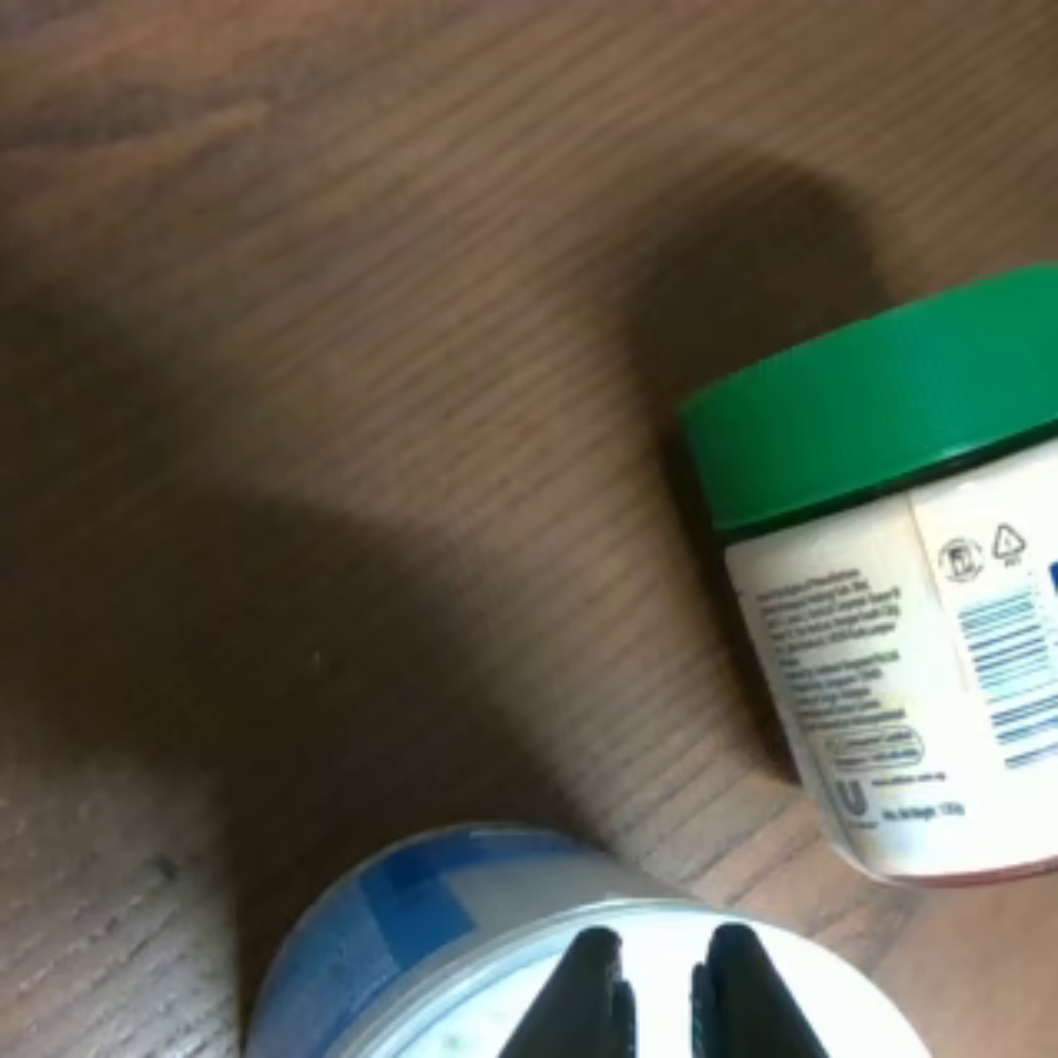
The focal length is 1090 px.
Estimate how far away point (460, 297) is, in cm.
18.8
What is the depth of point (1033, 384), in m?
0.150
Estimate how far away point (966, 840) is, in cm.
15.5
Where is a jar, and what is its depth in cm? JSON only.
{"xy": [913, 460], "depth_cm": 14.8}
